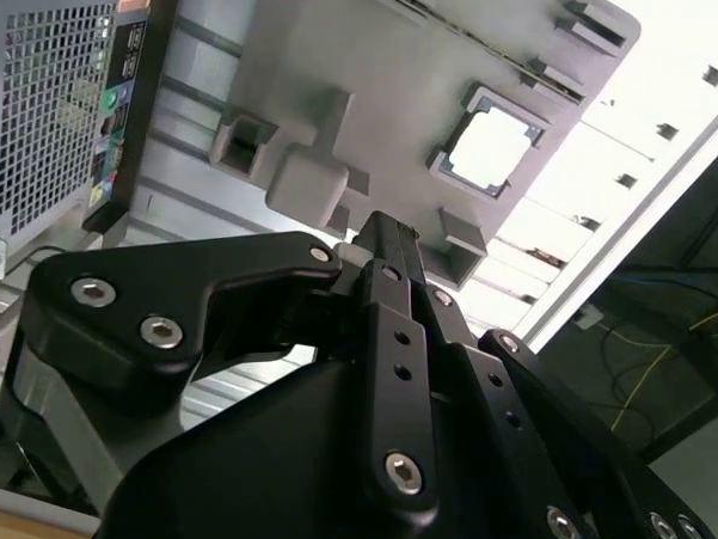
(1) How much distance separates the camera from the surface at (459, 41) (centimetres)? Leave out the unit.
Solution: 29.2
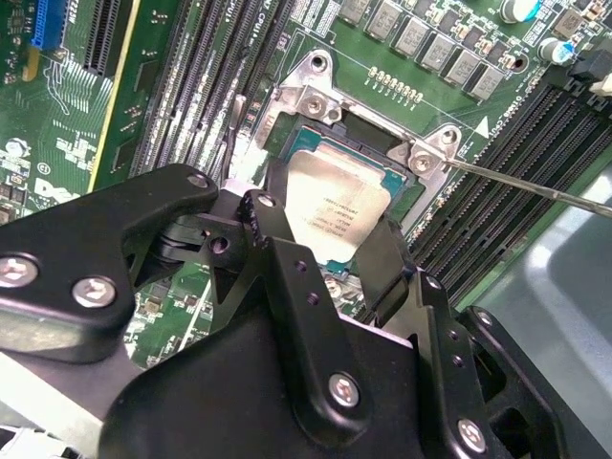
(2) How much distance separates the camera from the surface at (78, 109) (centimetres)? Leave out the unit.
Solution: 14.4
